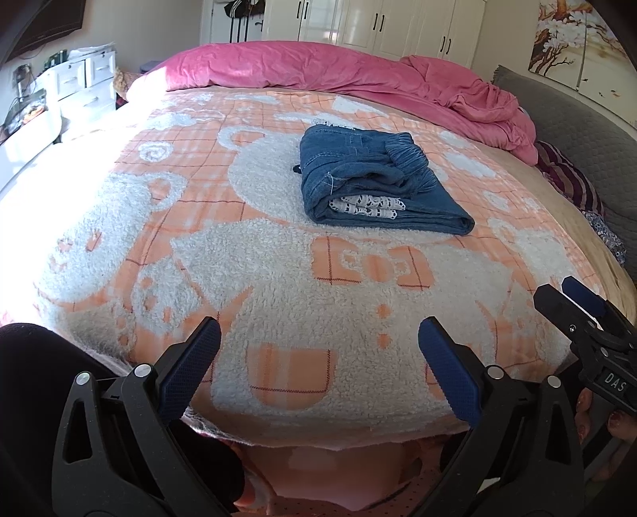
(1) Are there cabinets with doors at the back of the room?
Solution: Yes, white ones.
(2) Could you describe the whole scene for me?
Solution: A bedroom is seen from the foot of a bed covered in a fuzzy orange and white blanket, with folded blue denim lying on top and a bright pink cover bunched up behind it. White cabinets stand at the back, a white drawer unit is on the left, and a grey quilted headboard is on the right. Black gripper jaws with dark blue pads reach in from the bottom of the view.
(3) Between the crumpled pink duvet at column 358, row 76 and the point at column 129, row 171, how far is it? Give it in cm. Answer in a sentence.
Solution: In the real scene, the point at column 129, row 171 and the crumpled pink duvet at column 358, row 76 are separated by 80.3 centimeters, point to point.
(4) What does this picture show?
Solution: It shows a folded piece of blue denim clothing on a bed with an orange and white blanket, with black grippers in the foreground.
